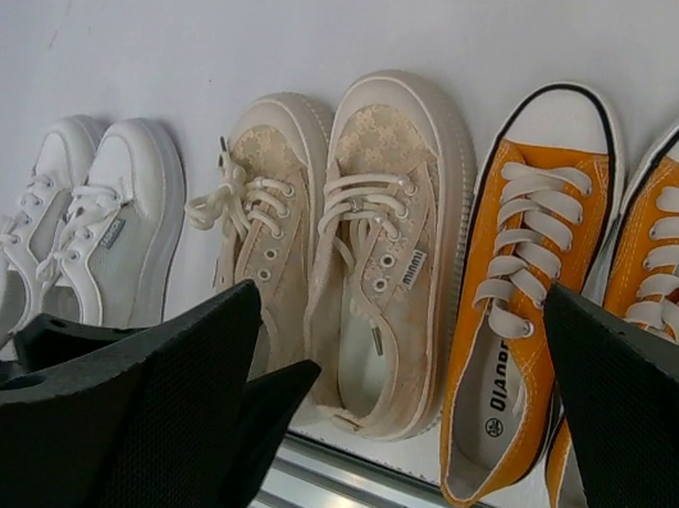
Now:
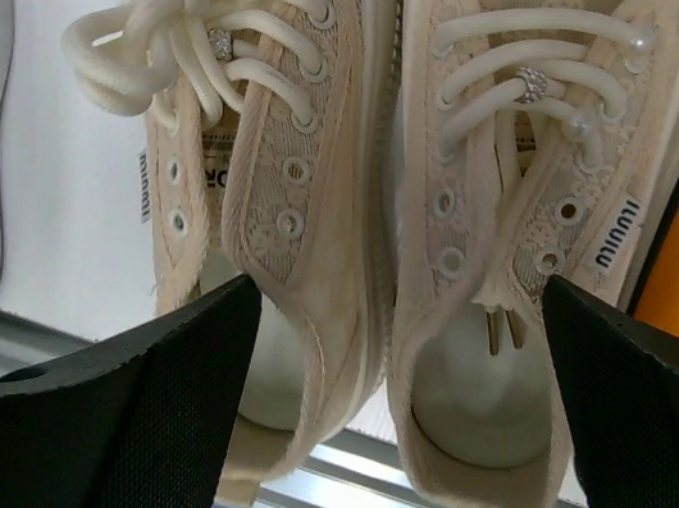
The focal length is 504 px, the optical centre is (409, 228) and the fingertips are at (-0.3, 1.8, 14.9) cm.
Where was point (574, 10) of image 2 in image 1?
[377, 174]
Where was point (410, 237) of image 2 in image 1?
[311, 275]
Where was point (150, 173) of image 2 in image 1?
[217, 264]
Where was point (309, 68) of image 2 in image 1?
[280, 212]
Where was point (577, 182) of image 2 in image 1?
[388, 246]
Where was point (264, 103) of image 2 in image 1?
[258, 226]
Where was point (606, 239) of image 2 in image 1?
[407, 271]
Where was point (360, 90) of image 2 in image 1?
[309, 221]
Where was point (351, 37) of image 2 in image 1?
[302, 199]
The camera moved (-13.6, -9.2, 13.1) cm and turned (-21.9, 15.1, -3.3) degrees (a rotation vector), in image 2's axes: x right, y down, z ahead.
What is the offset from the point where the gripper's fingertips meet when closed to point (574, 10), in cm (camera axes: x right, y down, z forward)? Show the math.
Match in image 1: (377, 174)
Lens distortion: small
With the camera's turn undone = (377, 174) rotated by (21.9, -15.1, 3.3) degrees = (233, -58)
Disparity in x = 233 - 574 = -341 px
Pixels from centre = 233 - 409 = -176 px
Depth = (focal length * move right - pixels from centre * move ahead) / disparity = (504 * (-13.6) - (-176) * 13.1) / (-341) = (-6854.4 - (-2305.6)) / (-341) = -4548.8 / (-341) = 13.3 cm
Right of the camera = (x - centre x) * depth / focal length = (574 - 409) * 13.3 / 504 = 4.4 cm
Down from the camera = (y - centre y) * depth / focal length = (10 - 228) * 13.3 / 504 = -5.8 cm
From the fingertips = (right, down, depth) - fingertips = (4.4, -5.8, 13.3) - (-0.3, 1.8, 14.9) = (4.7, -7.6, -1.6) cm
Between the fingers? no
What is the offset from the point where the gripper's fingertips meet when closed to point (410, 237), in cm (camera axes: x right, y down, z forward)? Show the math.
Match in image 1: (311, 275)
Lens distortion: small
With the camera's turn undone = (311, 275) rotated by (21.9, -15.1, 3.3) degrees = (156, 61)
Disparity in x = 156 - 410 = -254 px
Pixels from centre = 156 - 409 = -253 px
Depth = (focal length * move right - pixels from centre * move ahead) / disparity = (504 * (-13.6) - (-253) * 13.1) / (-254) = (-6854.4 - (-3314.3)) / (-254) = -3540.1 / (-254) = 13.9 cm
Right of the camera = (x - centre x) * depth / focal length = (410 - 409) * 13.9 / 504 = 0.0 cm
Down from the camera = (y - centre y) * depth / focal length = (237 - 228) * 13.9 / 504 = 0.2 cm
From the fingertips = (right, down, depth) - fingertips = (0.0, 0.2, 13.9) - (-0.3, 1.8, 14.9) = (0.3, -1.6, -1.0) cm
Between the fingers? maybe
